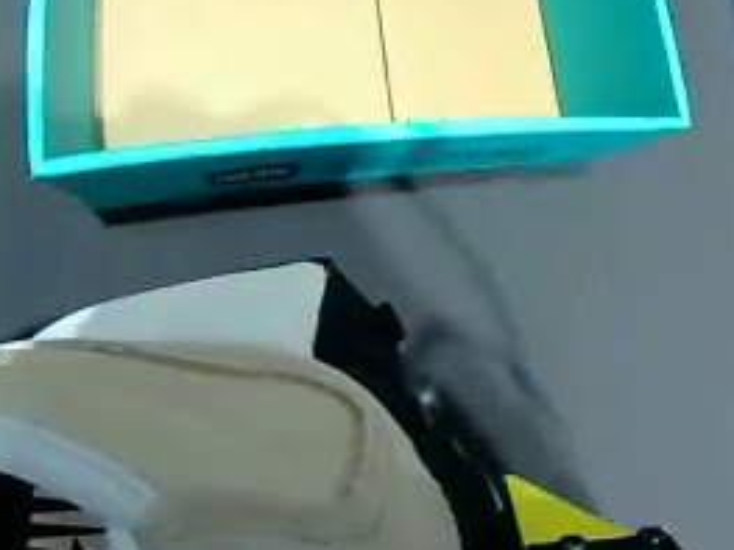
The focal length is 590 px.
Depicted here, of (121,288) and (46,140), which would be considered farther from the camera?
(121,288)

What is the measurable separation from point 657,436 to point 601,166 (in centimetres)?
25.4

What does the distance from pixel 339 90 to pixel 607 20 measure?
201mm

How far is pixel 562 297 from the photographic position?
1.497 feet

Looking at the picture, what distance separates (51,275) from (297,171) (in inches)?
7.30

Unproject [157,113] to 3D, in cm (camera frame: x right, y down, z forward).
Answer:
(-14.3, -10.7, 37.1)

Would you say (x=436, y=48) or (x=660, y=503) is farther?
(x=660, y=503)

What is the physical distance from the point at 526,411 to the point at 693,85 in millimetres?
362

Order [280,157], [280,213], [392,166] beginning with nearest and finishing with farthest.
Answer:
1. [280,157]
2. [392,166]
3. [280,213]

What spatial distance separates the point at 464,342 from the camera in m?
0.435

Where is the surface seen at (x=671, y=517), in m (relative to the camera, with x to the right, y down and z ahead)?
(0.291, 0.242, 0.490)

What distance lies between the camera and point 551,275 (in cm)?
45.4

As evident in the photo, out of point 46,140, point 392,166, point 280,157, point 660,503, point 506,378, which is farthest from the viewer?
point 660,503

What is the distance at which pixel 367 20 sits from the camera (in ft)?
1.341

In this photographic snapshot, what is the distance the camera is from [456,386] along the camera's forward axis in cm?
43.3

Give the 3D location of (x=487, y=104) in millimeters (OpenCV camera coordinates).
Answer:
(89, -130, 432)

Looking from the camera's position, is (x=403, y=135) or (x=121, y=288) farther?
(x=121, y=288)

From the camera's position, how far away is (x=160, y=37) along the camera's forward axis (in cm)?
37.0

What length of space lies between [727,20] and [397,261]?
46.8 cm

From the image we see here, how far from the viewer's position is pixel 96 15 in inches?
14.05

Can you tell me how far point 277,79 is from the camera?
0.392 metres

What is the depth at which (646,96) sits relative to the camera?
1.156ft

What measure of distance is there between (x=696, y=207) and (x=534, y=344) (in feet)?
0.728
